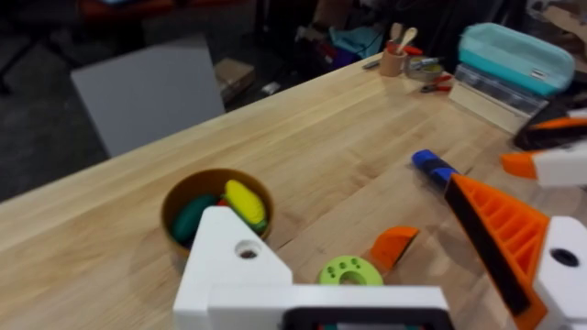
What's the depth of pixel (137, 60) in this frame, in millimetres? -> 1521 millimetres.
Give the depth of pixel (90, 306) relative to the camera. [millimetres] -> 409 millimetres.
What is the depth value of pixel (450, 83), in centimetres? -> 89.1 centimetres.
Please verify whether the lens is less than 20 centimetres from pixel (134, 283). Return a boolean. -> False
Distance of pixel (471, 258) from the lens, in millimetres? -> 518 millimetres.
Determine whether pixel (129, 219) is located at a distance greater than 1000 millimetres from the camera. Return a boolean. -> False
